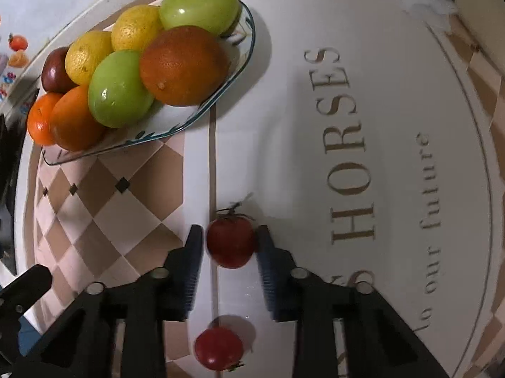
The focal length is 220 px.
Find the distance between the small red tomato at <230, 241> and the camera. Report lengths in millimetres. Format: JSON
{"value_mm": 109}

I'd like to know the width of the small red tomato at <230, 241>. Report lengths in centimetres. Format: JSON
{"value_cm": 2.7}

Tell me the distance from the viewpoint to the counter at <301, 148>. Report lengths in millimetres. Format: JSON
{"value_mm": 130}

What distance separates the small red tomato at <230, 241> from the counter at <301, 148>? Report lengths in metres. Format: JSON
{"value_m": 0.070}

